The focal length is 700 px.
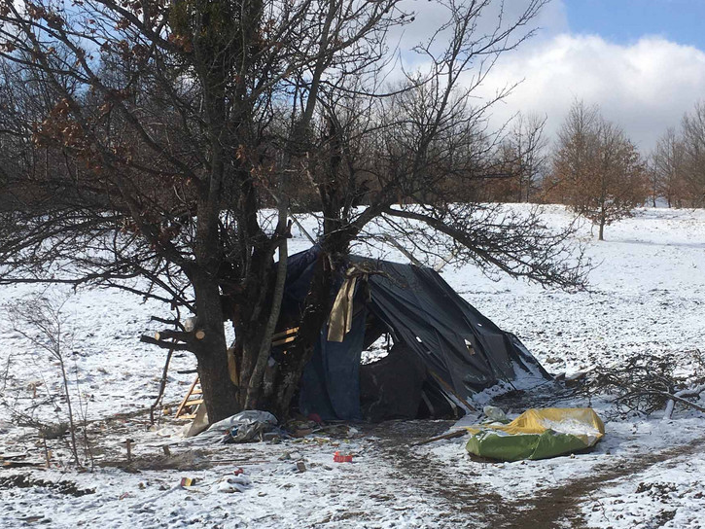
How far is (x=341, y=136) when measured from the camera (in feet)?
24.5

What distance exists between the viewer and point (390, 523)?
4.78 meters

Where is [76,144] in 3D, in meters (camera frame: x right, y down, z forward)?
(-2.42, -1.06, 6.32)

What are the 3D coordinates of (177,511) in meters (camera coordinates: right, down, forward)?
(-1.25, 1.78, 5.11)

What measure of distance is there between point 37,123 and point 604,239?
3114 cm

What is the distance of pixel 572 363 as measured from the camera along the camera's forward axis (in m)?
12.0

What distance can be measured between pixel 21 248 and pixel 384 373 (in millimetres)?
4471

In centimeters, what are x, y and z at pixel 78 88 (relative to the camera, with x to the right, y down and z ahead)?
(-272, -176, 716)

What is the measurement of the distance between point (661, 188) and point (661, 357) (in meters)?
53.2

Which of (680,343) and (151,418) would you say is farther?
(680,343)

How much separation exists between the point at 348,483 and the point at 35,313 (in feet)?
16.7

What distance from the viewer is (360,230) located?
8302mm

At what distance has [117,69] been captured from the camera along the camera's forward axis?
6.96 metres

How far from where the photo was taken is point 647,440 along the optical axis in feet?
22.2

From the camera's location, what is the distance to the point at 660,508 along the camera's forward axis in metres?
4.55

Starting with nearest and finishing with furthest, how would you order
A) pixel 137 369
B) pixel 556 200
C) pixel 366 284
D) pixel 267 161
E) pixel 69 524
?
1. pixel 69 524
2. pixel 267 161
3. pixel 366 284
4. pixel 137 369
5. pixel 556 200

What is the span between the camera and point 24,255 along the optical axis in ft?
25.2

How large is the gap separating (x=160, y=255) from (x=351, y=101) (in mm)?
2710

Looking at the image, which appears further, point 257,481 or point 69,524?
point 257,481

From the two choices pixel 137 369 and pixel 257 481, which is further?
pixel 137 369

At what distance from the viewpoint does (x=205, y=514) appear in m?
5.06

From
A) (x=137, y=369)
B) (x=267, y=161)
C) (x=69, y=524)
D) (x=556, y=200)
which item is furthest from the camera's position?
(x=556, y=200)

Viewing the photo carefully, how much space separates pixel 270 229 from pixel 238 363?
1756 mm
